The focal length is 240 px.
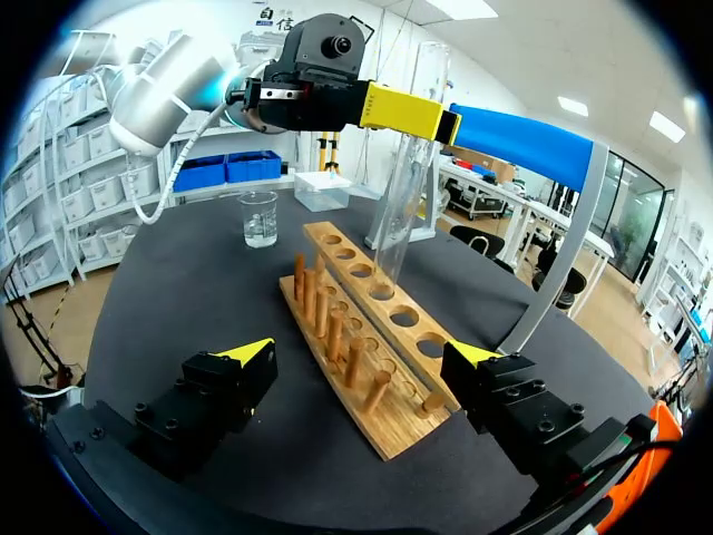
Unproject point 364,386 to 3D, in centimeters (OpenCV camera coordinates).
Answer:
(0.3, 10.8, 18.1)

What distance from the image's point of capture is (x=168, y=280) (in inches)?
10.46

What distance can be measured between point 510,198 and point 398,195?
5.779 ft

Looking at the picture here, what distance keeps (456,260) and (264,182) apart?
1538 mm

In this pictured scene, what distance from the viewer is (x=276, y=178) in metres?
1.59

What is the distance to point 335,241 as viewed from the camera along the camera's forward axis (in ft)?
0.83

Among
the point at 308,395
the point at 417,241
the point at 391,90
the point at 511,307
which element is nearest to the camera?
the point at 391,90

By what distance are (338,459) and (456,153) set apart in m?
3.54

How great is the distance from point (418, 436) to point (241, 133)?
2.37m

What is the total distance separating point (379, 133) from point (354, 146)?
1.222 ft

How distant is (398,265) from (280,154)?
7.575 feet

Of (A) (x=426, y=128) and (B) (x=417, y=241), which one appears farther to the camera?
(B) (x=417, y=241)

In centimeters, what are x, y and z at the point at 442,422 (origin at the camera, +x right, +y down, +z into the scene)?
(7.3, 14.5, 16.4)

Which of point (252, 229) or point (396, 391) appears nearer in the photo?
point (396, 391)

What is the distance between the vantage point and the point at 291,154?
210.8 cm

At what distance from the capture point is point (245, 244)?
37.7 cm

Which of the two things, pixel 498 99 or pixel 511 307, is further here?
pixel 498 99

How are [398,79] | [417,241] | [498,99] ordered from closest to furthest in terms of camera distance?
[417,241] → [398,79] → [498,99]

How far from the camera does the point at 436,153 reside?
367 mm

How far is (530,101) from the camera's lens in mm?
3256

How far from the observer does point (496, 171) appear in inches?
103.82

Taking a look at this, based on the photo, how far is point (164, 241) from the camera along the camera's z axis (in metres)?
0.35

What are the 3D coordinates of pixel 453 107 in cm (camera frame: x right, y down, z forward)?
(13.7, -22.5, 27.4)
